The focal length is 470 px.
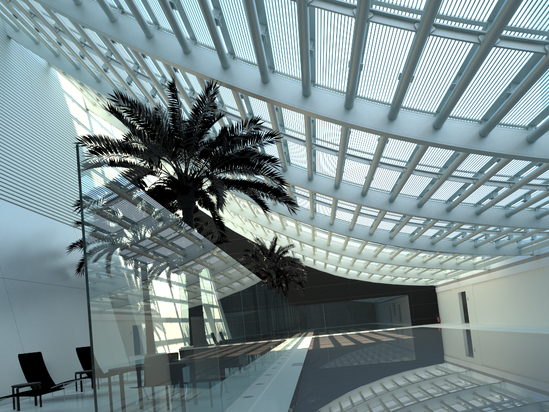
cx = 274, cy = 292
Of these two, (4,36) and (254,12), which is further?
(4,36)

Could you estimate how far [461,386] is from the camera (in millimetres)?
7479

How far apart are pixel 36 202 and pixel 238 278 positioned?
9.59m

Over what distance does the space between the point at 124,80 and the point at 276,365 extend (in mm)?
10401

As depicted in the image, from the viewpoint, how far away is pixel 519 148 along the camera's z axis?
966cm

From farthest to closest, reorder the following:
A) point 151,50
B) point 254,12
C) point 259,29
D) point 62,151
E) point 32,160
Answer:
point 62,151
point 32,160
point 151,50
point 259,29
point 254,12

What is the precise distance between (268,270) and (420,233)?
1138 cm

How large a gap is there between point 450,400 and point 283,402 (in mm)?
2572

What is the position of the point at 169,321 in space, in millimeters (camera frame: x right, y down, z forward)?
(-1115, 298, 4973)

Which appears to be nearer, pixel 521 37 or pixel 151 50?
pixel 521 37

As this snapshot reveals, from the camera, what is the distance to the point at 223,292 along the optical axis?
812cm

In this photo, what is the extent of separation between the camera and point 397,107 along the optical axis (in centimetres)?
933

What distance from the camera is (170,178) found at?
10449mm

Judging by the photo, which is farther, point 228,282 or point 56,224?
point 56,224

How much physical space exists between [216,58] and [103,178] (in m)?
7.94

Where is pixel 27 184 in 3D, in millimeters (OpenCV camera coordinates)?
(-8136, -3557, 15370)

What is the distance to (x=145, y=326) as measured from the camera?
4248mm

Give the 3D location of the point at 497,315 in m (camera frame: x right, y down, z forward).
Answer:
(12.87, 1.28, 27.00)

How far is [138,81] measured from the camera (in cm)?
1421

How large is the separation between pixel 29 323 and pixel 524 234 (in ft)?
58.4

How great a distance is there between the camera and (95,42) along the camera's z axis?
13.2m

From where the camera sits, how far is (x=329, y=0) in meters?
7.17

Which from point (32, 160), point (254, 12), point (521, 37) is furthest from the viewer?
point (32, 160)
